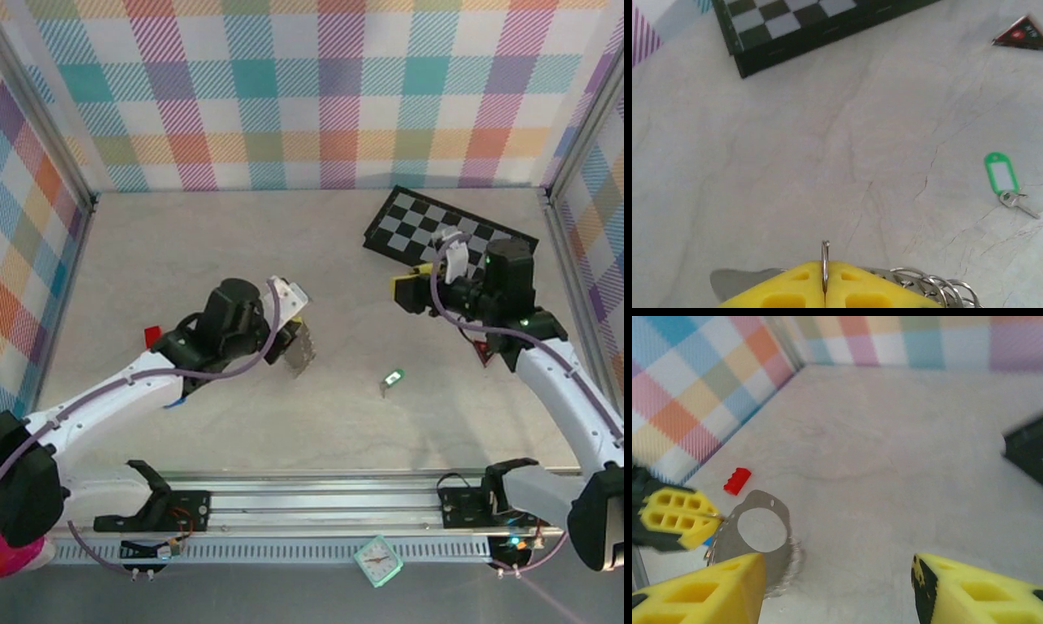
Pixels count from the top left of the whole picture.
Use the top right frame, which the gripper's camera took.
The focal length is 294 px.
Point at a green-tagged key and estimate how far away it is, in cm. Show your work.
Location: (1001, 175)
Edges: (990, 177), (1012, 170)
Span in pixels = √((1012 - 990)² + (177 - 170)²) = 23 px
True span ≈ 2.3 cm
Depth = focal length · true span / span in pixels = 294 · 2.3 / 23 = 29.4 cm
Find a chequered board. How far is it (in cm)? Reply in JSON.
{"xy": [812, 18], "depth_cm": 38.4}
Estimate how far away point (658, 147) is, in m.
0.369
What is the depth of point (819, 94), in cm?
37.1
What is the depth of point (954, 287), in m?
0.241
